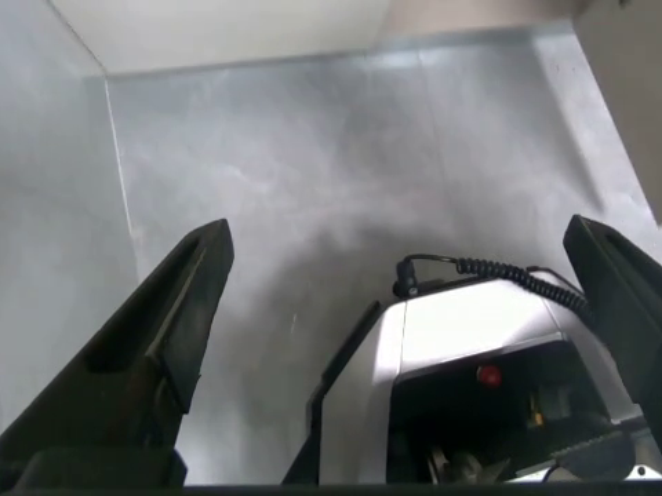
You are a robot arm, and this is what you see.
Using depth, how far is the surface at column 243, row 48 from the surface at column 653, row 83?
Measured in 3D, the distance from the surface at column 243, row 48 to the surface at column 653, row 83 is 68.5 centimeters.
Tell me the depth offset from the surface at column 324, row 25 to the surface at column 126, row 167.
Relative to the surface at column 324, row 25, the surface at column 126, row 167 is further back by 14.8 centimeters.
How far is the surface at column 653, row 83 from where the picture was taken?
Measured from the camera, the surface at column 653, row 83 is 72.8 centimeters away.
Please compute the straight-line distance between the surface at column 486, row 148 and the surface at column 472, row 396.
The estimated distance from the surface at column 472, row 396 to the surface at column 486, row 148 is 50.9 centimeters.
